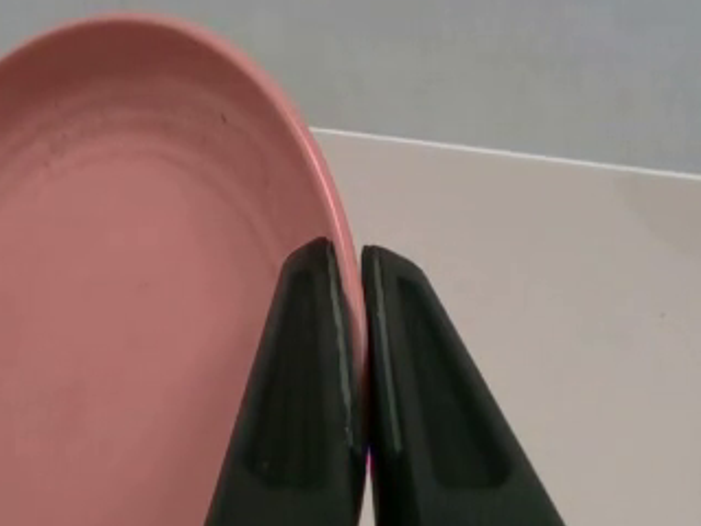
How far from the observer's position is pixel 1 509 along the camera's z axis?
15.9cm

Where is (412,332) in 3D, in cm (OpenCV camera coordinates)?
(0.8, 1.0, 10.2)

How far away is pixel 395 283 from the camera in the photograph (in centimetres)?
11.0

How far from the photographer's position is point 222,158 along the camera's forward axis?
152mm

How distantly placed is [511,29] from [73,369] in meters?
0.548

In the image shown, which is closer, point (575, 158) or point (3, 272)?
point (3, 272)

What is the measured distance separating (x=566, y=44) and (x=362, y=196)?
0.690 feet

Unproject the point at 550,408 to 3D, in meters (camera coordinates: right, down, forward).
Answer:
(0.127, 0.095, 0.467)

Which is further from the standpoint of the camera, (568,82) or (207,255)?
(568,82)

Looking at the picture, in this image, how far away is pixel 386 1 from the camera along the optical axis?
64.2 centimetres

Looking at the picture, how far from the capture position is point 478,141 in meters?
0.681

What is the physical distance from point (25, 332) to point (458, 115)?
555mm

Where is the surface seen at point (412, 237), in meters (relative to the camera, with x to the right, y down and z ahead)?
(0.049, -0.020, 0.598)

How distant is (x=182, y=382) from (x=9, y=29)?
779 millimetres

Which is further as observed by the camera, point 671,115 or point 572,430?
point 671,115

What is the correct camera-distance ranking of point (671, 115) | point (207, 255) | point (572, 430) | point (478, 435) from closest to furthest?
1. point (478, 435)
2. point (207, 255)
3. point (572, 430)
4. point (671, 115)

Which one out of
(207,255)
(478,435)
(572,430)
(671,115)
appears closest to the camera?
(478,435)

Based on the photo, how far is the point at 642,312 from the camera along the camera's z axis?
1.774ft

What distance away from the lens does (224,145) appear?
151 millimetres

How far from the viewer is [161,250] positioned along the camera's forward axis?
15.8 centimetres

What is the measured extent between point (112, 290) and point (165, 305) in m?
0.016

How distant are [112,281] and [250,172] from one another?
0.045 meters

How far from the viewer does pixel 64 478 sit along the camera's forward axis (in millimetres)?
155
